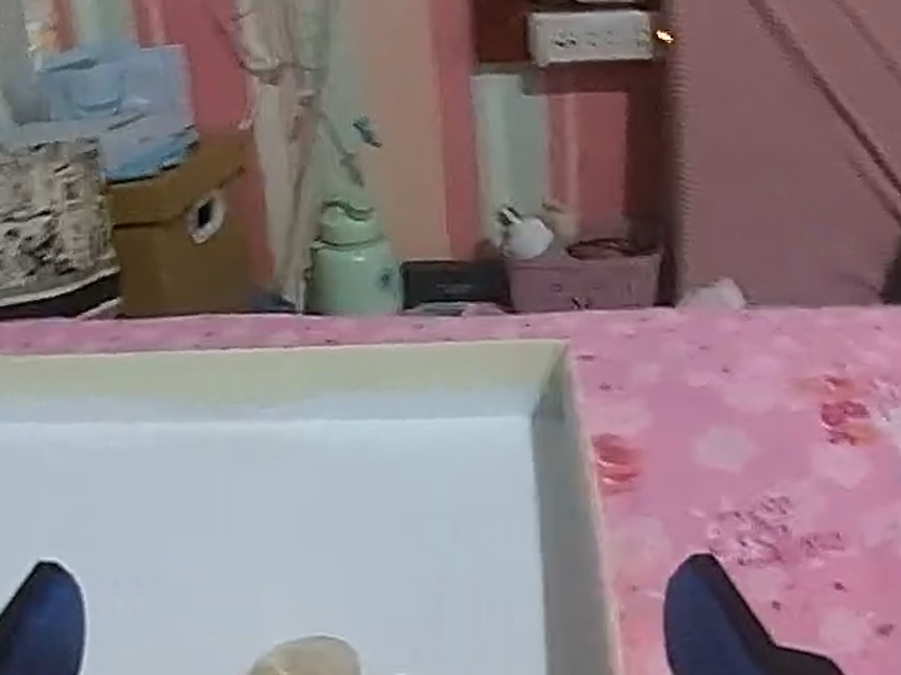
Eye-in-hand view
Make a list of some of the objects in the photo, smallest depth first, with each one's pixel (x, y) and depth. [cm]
brown cardboard box: [181, 238], 95.5 cm
white power strip: [591, 34], 96.8 cm
pink basket: [610, 269], 100.8 cm

